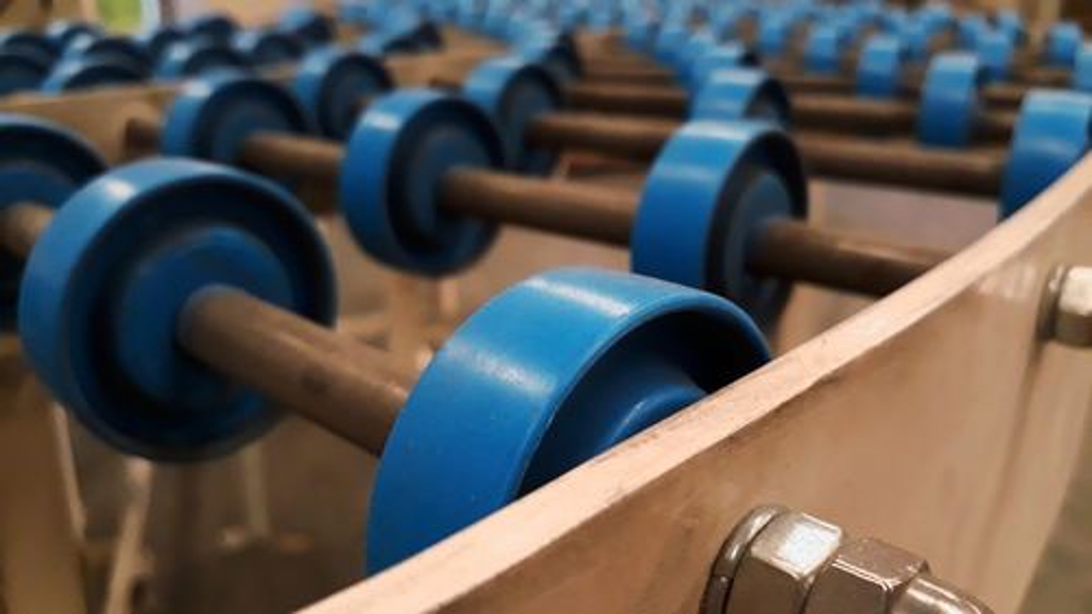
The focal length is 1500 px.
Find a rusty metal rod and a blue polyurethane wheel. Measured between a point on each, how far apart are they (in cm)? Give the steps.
Rusty metal rod: pixel (623, 210), depth ≈ 30.3 cm
Blue polyurethane wheel: pixel (547, 396), depth ≈ 15.0 cm
Difference across the image ≈ 3.2 cm
Depth difference = 30.3 − 15.0 = 15.3 cm
Total distance = √(difference across the image² + depth difference²) = √(3.2² + 15.3²) = 15.6 cm
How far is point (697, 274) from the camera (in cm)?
25.9
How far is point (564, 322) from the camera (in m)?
0.155
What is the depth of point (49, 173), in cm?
32.1
